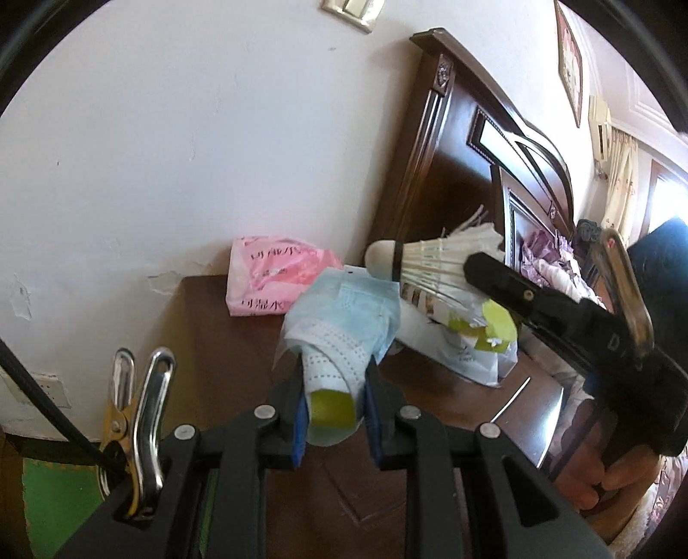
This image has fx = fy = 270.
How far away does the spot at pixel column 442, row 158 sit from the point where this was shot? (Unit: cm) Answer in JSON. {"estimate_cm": 39.8}
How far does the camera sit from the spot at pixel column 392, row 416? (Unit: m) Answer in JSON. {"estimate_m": 0.078}
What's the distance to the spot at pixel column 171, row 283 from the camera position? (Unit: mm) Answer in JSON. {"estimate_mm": 310}
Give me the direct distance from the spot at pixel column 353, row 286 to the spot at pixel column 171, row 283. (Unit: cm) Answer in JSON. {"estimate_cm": 28.0}
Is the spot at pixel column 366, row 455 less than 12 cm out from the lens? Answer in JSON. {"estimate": false}
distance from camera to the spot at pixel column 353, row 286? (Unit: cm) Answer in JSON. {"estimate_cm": 15.4}
